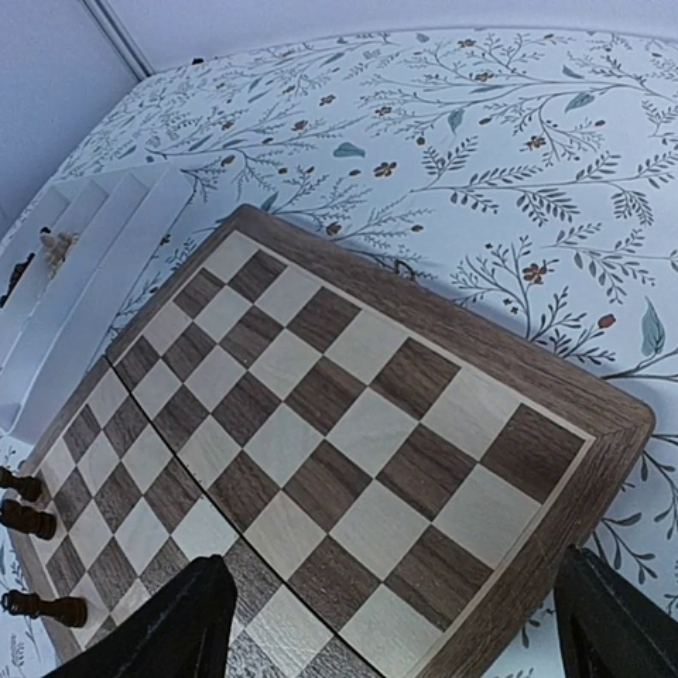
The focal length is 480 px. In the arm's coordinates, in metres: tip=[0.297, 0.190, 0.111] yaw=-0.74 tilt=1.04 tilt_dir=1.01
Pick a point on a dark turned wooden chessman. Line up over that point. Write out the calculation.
Dark turned wooden chessman: pixel (17, 516)
Going straight down, the gripper lands at: (456, 593)
Offset right in the picture ≈ -0.235 m
Offset up in the picture ≈ 0.022 m
Picture right, in the arm's axes = (cos(yaw), sin(yaw)) = (cos(-0.74), sin(-0.74)) = (0.738, -0.674)
Picture up, in the arm's axes = (-sin(yaw), cos(yaw)) = (0.674, 0.738)
Move = offset right × picture right + offset up × picture up = -0.235 × (0.738, -0.674) + 0.022 × (0.674, 0.738) = (-0.159, 0.175) m
New position = tip + move = (0.297, 0.190) + (-0.159, 0.175) = (0.138, 0.365) m
Length of the move = √((-0.159)² + 0.175²) = 0.236 m
Already lined up (within 0.02 m)? 0.236 ≥ 0.02, so no
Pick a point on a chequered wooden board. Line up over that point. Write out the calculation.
Chequered wooden board: pixel (274, 427)
Going straight down, the gripper lands at: (456, 593)
Offset right in the picture ≈ -0.079 m
Offset up in the picture ≈ 0.077 m
Picture right, in the arm's axes = (cos(yaw), sin(yaw)) = (cos(-0.74), sin(-0.74)) = (0.738, -0.674)
Picture up, in the arm's axes = (-sin(yaw), cos(yaw)) = (0.674, 0.738)
Move = offset right × picture right + offset up × picture up = -0.079 × (0.738, -0.674) + 0.077 × (0.674, 0.738) = (-0.006, 0.110) m
New position = tip + move = (0.297, 0.190) + (-0.006, 0.110) = (0.291, 0.300) m
Length of the move = √((-0.006)² + 0.110²) = 0.110 m
Already lined up (within 0.02 m)? 0.110 ≥ 0.02, so no
